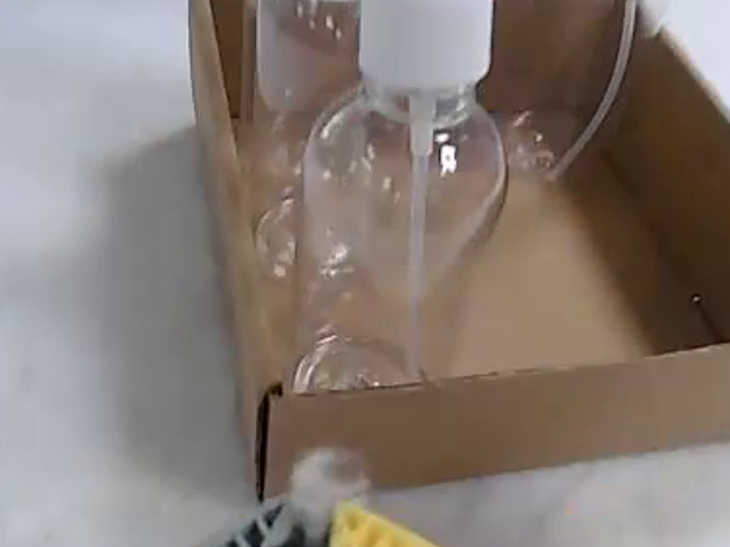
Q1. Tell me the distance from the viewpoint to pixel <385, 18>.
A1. Approx. 161mm.

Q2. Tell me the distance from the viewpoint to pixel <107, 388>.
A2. Approx. 242mm.

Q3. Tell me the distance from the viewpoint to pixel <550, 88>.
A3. Approx. 342mm.

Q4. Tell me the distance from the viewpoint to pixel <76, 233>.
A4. Approx. 284mm.

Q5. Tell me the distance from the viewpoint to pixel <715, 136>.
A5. Approx. 278mm.

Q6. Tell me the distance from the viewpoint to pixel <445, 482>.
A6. Approx. 232mm.

